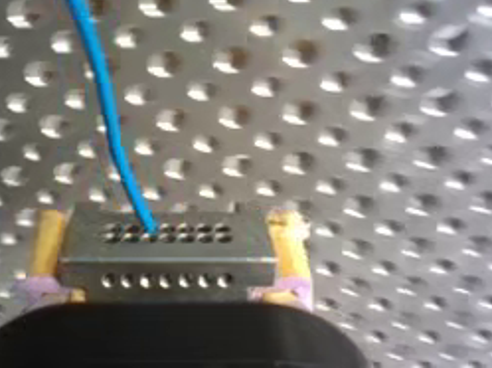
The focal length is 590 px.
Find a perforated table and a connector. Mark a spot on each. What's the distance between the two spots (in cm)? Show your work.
Perforated table: at (384, 92), depth ≈ 17.7 cm
Connector: at (164, 272), depth ≈ 11.4 cm
Difference in the image plane ≈ 7.7 cm
Depth difference = 17.7 - 11.4 = 6.3 cm
Distance = sqrt(difference in the image plane^2 + depth difference^2) = sqrt(7.7^2 + 6.3^2) = 9.9 cm
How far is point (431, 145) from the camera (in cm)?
18.6
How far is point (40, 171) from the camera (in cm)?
21.0
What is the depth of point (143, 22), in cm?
17.3
